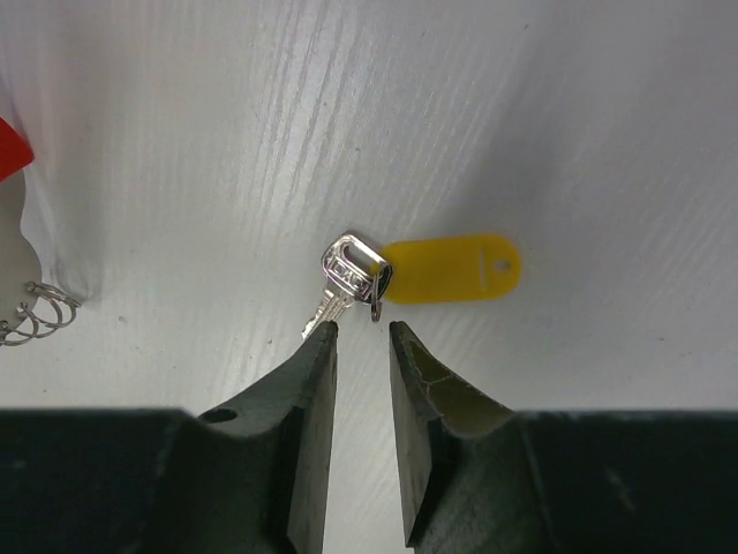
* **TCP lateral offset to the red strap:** 12.4 centimeters left
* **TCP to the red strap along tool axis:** 5.4 centimeters
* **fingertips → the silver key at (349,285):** 1.8 centimeters
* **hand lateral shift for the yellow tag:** 3.7 centimeters right
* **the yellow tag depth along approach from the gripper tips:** 1.3 centimeters
